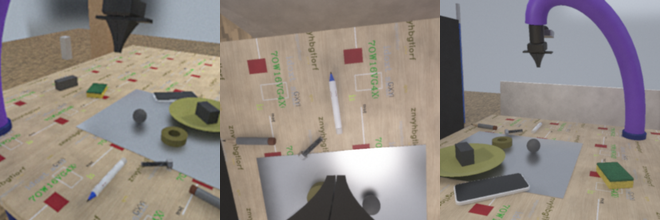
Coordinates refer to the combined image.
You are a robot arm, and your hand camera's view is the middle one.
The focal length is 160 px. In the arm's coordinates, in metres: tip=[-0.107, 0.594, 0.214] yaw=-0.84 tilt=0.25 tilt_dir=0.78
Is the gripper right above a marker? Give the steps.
Marker: at (335, 105)
Where the gripper would land: (345, 128)
Error right in the image ≈ -0.020 m
Error up in the image ≈ 0.054 m
Image right, in the arm's axes = (cos(yaw), sin(yaw)) = (cos(-0.84), sin(-0.84)) = (0.667, -0.745)
Image up, in the arm's axes = (-sin(yaw), cos(yaw)) = (0.745, 0.667)
Move = error right · image right + error up · image up = -0.020 · (0.667, -0.745) + 0.054 · (0.745, 0.667) = (0.027, 0.051) m
New position = tip + move = (-0.107, 0.594) + (0.027, 0.051) = (-0.080, 0.645) m
Distance to move = √(0.027² + 0.051²) = 0.058 m
Lined up (within 0.02 m)? 0.058 ≥ 0.02, so no
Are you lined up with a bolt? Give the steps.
Bolt: at (309, 149)
Where the gripper would land: (345, 128)
Error right in the image ≈ -0.083 m
Error up in the image ≈ -0.043 m
Image right, in the arm's axes = (cos(yaw), sin(yaw)) = (cos(-0.84), sin(-0.84)) = (0.667, -0.745)
Image up, in the arm's axes = (-sin(yaw), cos(yaw)) = (0.745, 0.667)
Move = error right · image right + error up · image up = -0.083 · (0.667, -0.745) + (-0.043) · (0.745, 0.667) = (-0.087, 0.033) m
New position = tip + move = (-0.107, 0.594) + (-0.087, 0.033) = (-0.194, 0.627) m
Distance to move = √((-0.087)² + 0.033²) = 0.093 m
Lined up (within 0.02 m)? 0.093 ≥ 0.02, so no
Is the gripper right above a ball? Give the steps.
Ball: at (371, 204)
Where the gripper would land: (345, 128)
Error right in the image ≈ 0.053 m
Error up in the image ≈ -0.167 m
Image right, in the arm's axes = (cos(yaw), sin(yaw)) = (cos(-0.84), sin(-0.84)) = (0.667, -0.745)
Image up, in the arm's axes = (-sin(yaw), cos(yaw)) = (0.745, 0.667)
Move = error right · image right + error up · image up = 0.053 · (0.667, -0.745) + (-0.167) · (0.745, 0.667) = (-0.089, -0.151) m
New position = tip + move = (-0.107, 0.594) + (-0.089, -0.151) = (-0.196, 0.443) m
Distance to move = √((-0.089)² + (-0.151)²) = 0.175 m
Lined up (within 0.02 m)? 0.175 ≥ 0.02, so no
